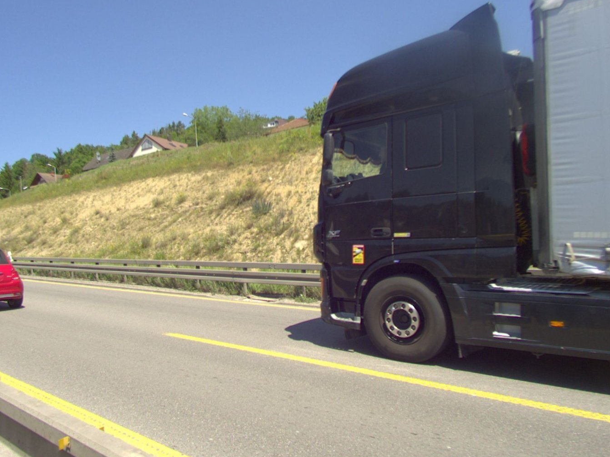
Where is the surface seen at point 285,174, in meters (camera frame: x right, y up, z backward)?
(-1.12, 2.83, -24.53)

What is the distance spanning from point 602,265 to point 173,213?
2354cm

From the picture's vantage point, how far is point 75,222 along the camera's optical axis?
32494 millimetres

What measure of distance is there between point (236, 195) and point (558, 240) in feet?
64.5

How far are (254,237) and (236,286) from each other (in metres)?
6.47

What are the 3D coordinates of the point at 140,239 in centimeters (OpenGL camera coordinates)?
(-910, -60, -2419)

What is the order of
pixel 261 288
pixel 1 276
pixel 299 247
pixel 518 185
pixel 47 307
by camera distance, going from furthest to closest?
pixel 299 247 > pixel 261 288 > pixel 47 307 > pixel 1 276 > pixel 518 185

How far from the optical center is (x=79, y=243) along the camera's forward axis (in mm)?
27677

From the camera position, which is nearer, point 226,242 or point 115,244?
point 226,242

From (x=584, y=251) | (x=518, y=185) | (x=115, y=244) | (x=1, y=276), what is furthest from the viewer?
(x=115, y=244)

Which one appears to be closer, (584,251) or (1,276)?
(584,251)

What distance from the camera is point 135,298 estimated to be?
1207 centimetres

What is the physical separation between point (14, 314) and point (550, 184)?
9948 mm

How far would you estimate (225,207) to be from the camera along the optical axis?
77.5 ft

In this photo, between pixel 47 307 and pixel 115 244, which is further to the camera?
pixel 115 244

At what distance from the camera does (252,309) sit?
9930 mm

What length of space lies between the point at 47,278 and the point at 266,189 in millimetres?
15035

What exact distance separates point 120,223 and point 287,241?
1490 cm

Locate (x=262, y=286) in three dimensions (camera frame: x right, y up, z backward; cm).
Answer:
(-126, -162, -1297)

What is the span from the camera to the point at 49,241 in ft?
101

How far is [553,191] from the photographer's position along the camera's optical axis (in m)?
4.79

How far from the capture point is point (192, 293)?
13041 millimetres

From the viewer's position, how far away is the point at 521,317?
4906mm
